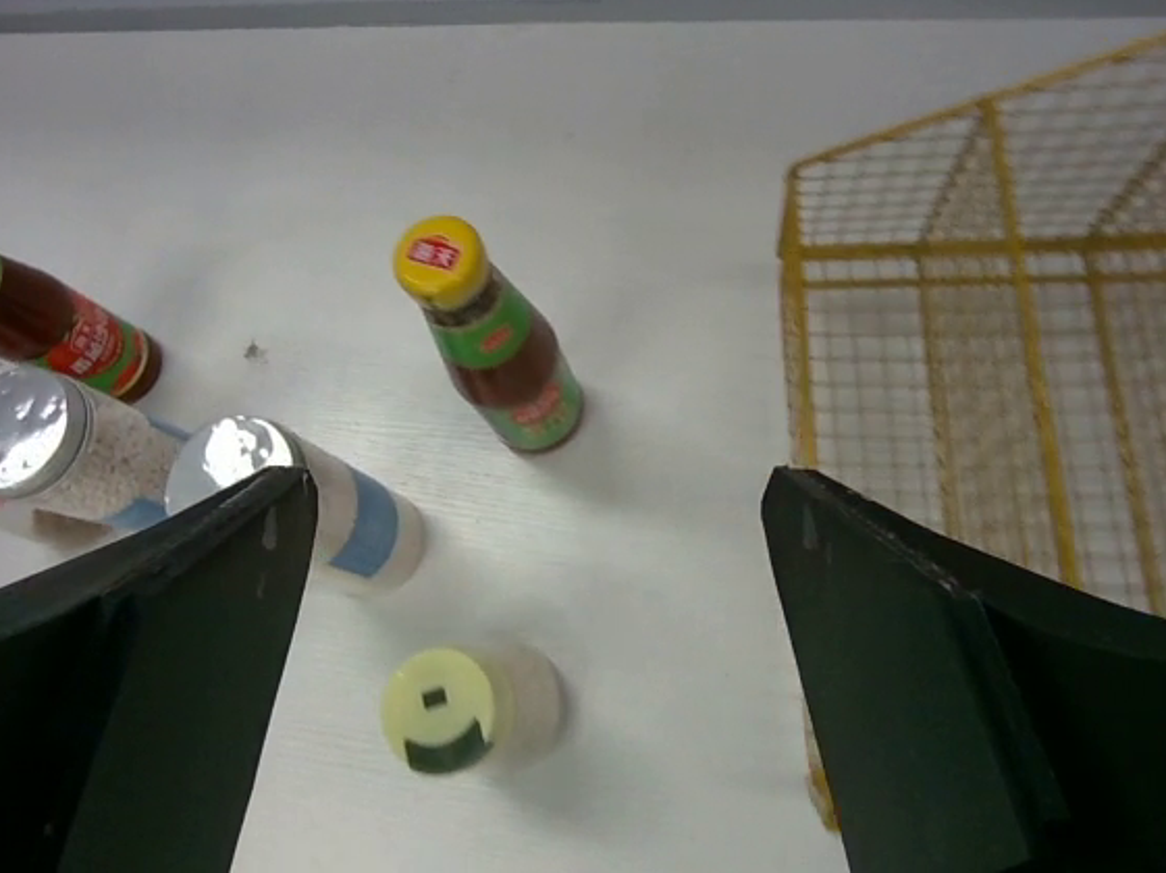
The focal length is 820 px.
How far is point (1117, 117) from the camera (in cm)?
45.0
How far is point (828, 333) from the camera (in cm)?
43.9
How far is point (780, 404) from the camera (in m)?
0.431
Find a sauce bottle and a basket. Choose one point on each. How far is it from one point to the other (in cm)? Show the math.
Sauce bottle: at (497, 348), depth ≈ 32.4 cm
Basket: at (1071, 414), depth ≈ 40.0 cm
Offset in the image plane ≈ 28.1 cm
Depth offset = 40.0 − 32.4 = 7.6 cm
Straight-line distance = √(offset in the image plane² + depth offset²) = √(28.1² + 7.6²) = 29.1 cm
